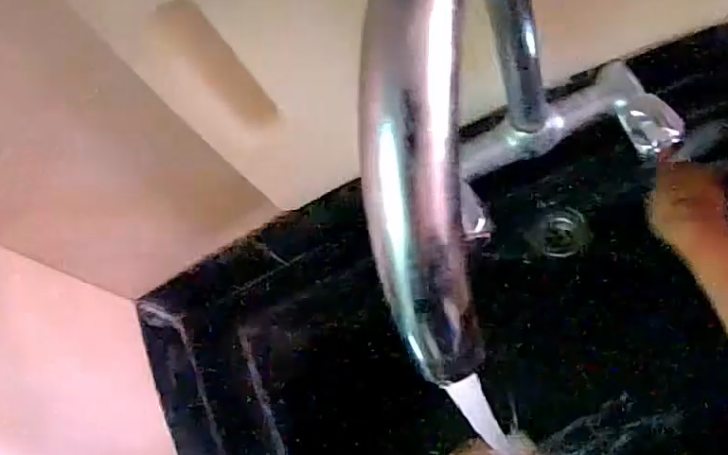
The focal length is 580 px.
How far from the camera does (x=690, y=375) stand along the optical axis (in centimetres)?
49.2

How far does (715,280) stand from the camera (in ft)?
1.283

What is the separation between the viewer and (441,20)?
0.129 metres

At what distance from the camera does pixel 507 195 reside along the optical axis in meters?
0.652
